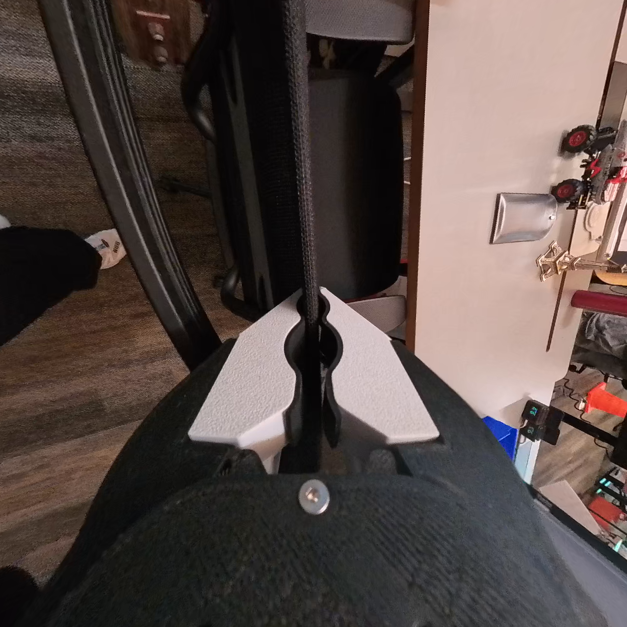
| pixel (229, 119) depth (from camera) | 32.2 cm |
| dist pixel (417, 384) to pixel (97, 29) | 17.1 cm |
| pixel (132, 448) z-depth | 6.1 cm |
| pixel (566, 498) / pixel (39, 120) distance | 463.5 cm |
| range to pixel (97, 29) | 9.9 cm |
| pixel (39, 120) camera range | 79.8 cm |
| sensor-to-pixel (7, 575) distance | 24.9 cm |
